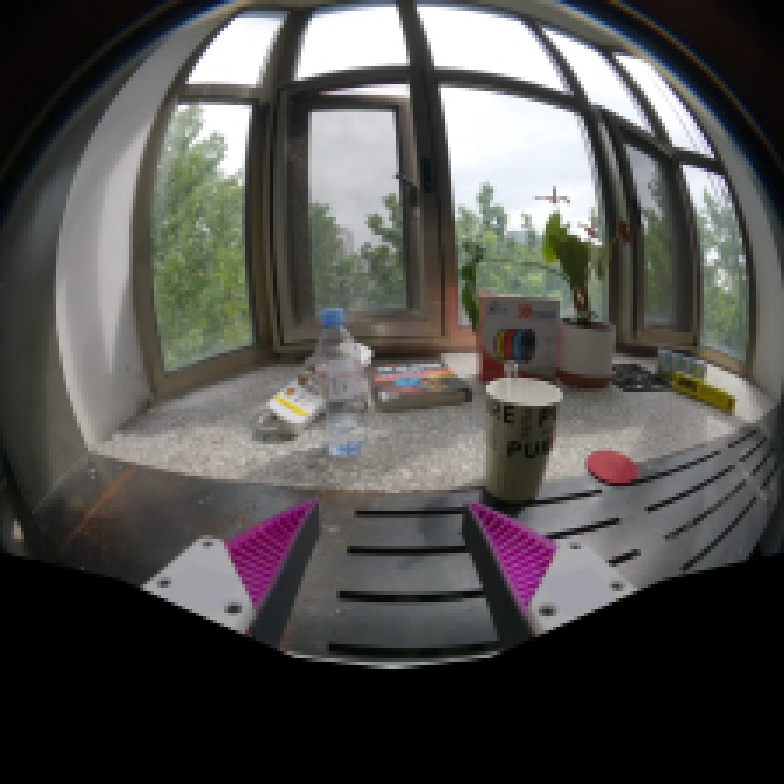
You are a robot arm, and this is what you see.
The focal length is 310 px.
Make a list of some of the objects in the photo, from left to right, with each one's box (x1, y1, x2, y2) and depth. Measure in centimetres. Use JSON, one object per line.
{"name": "white power strip", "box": [266, 371, 326, 434], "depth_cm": 54.3}
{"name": "clear plastic water bottle", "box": [315, 308, 368, 458], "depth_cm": 40.8}
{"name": "book", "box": [371, 357, 472, 410], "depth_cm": 70.4}
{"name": "potted plant", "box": [458, 238, 486, 332], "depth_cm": 63.6}
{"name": "white and red box", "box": [480, 294, 560, 382], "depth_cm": 68.0}
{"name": "white printed cup", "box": [486, 378, 564, 504], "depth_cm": 28.9}
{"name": "potted plant", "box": [542, 210, 630, 388], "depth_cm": 61.7}
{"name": "red round coaster", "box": [588, 452, 637, 486], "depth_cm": 35.4}

